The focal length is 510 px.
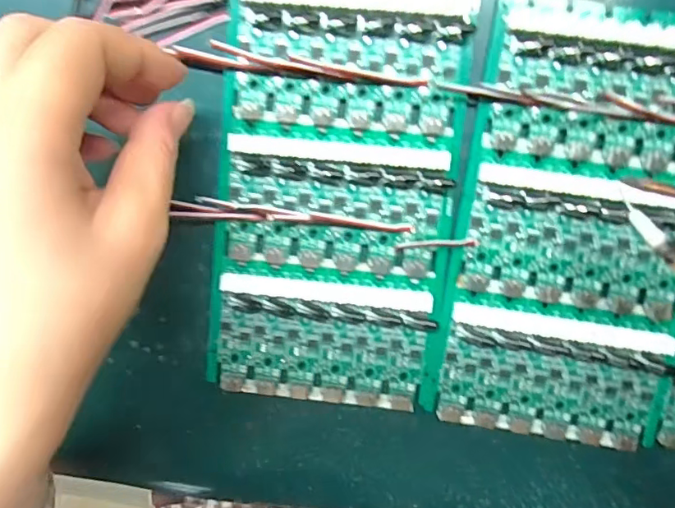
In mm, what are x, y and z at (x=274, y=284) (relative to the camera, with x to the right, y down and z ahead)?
(-29, 14, 236)

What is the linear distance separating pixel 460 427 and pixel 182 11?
229 mm

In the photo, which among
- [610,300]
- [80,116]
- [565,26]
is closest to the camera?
[80,116]

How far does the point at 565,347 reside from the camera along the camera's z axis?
0.234 metres

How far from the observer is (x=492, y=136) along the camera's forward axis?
8.90 inches

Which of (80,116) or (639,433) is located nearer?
(80,116)

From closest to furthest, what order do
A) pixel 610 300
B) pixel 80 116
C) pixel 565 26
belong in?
pixel 80 116
pixel 565 26
pixel 610 300

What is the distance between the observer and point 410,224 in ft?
0.763

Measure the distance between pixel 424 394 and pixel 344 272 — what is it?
70mm

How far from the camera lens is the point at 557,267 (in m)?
0.234

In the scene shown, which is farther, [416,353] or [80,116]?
[416,353]

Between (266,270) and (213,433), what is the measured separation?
8.9 centimetres

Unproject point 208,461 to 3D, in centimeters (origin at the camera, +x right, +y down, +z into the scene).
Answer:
(-6.5, 10.4, 25.6)

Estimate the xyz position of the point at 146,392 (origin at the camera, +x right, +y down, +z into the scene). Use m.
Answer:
(-0.095, 0.069, 0.251)

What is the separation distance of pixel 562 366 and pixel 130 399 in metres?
0.208

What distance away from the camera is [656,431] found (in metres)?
0.243

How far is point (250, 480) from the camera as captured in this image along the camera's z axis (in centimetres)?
25.7

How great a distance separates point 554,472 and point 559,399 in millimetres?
38

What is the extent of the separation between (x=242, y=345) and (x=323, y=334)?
0.039 m

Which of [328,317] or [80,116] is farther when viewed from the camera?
[328,317]

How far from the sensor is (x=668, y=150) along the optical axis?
224mm

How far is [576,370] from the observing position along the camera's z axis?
0.791ft

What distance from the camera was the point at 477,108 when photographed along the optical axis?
0.225 meters
